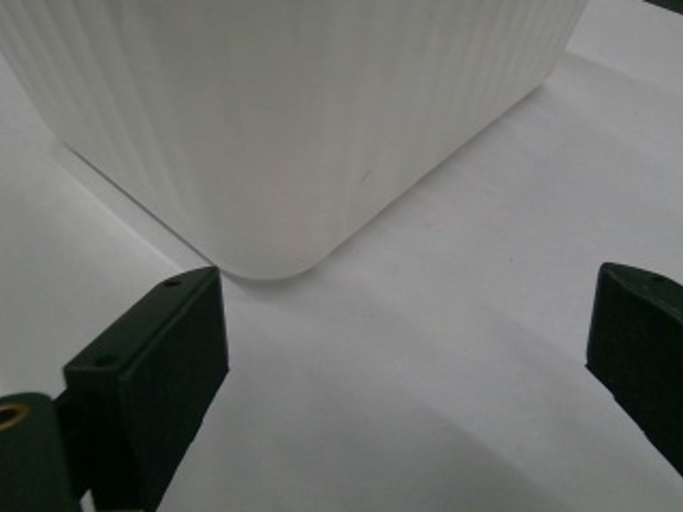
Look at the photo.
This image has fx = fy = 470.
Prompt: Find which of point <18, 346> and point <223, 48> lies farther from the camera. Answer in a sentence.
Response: Point <18, 346> is more distant.

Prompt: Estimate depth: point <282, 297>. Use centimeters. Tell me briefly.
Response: About 14.9 cm from the camera.

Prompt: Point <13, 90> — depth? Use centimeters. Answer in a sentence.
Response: It's 20.4 cm away.

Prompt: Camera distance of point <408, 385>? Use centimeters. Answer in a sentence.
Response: The depth is 13.4 cm.

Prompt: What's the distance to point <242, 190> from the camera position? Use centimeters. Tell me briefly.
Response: Approximately 11.3 cm.

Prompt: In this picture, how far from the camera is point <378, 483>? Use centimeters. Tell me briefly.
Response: Close to 11.6 cm.

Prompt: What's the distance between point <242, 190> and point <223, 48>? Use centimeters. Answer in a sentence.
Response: They're about 3.6 cm apart.

